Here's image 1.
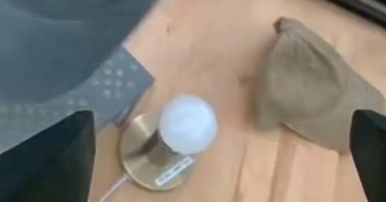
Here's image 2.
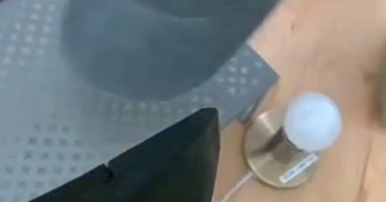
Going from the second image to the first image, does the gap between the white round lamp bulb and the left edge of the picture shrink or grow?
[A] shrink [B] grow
[A]
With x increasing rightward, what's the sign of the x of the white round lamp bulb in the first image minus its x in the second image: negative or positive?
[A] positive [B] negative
[B]
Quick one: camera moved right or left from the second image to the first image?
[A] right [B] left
[A]
